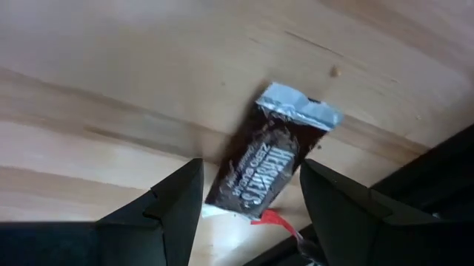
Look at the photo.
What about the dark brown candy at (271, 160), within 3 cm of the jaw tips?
Yes
